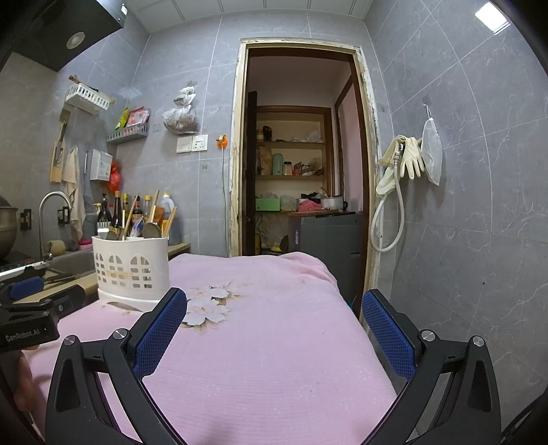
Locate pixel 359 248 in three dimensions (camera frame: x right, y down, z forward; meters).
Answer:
(0.614, 0.139, 1.386)

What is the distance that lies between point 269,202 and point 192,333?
195.9 centimetres

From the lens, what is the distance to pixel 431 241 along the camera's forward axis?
26.77 inches

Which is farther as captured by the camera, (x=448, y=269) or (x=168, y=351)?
(x=448, y=269)

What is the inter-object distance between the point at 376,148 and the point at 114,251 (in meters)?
1.15

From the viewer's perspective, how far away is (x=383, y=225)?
3.197ft

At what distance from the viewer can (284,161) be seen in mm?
2291

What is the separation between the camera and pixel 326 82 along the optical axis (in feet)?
6.09

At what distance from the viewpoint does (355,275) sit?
1393 millimetres

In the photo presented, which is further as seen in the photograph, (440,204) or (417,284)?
(417,284)

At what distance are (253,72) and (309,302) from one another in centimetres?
221.2

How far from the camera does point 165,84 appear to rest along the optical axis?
0.93 m

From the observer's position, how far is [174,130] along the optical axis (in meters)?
0.89

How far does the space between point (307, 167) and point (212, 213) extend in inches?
61.59

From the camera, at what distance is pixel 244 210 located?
112.3 centimetres

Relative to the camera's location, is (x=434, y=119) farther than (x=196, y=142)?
No

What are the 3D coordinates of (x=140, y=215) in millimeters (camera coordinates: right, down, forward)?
(-680, -69, 937)

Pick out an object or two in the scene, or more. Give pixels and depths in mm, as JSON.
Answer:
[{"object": "caddy", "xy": [132, 265], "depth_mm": 294}, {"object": "grey appliance", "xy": [325, 246], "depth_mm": 1359}, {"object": "doorway", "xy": [301, 154], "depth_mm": 2292}]
